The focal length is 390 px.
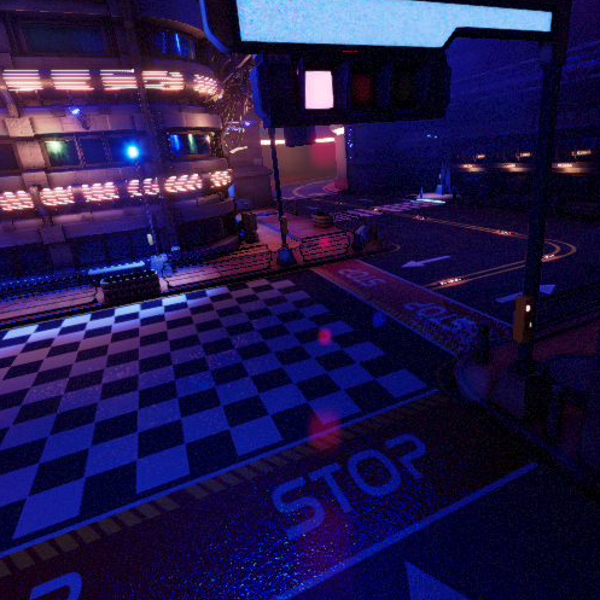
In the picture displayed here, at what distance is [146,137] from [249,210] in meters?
22.2

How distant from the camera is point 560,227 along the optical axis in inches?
878

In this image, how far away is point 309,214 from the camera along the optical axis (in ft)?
120

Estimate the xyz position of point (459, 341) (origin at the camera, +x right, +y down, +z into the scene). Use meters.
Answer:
(4.64, 1.16, 10.94)

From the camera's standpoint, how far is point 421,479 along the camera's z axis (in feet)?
21.9

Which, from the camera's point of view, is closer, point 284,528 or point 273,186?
point 284,528

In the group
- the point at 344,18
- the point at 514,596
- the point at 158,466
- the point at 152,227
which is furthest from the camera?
the point at 152,227

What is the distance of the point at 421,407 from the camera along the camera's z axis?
8.43m

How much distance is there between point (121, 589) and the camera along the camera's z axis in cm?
568

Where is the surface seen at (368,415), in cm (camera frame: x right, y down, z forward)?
(152, 248, 840)

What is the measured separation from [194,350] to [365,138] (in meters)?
41.4

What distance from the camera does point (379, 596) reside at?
16.7ft

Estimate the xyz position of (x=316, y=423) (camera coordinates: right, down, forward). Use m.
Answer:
(0.40, 2.61, 8.38)

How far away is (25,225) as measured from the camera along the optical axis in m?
18.5

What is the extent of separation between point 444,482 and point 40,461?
7897 millimetres

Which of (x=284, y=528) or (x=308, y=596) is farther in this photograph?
(x=284, y=528)

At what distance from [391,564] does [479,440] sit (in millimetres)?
3049

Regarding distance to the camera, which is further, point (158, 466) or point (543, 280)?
point (543, 280)

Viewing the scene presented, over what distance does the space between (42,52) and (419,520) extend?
73.6 feet

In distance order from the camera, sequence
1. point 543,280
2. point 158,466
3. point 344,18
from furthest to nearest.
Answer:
point 543,280 → point 158,466 → point 344,18

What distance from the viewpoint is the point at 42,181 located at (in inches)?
711

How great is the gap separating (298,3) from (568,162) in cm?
3174

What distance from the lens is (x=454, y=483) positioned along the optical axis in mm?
6515
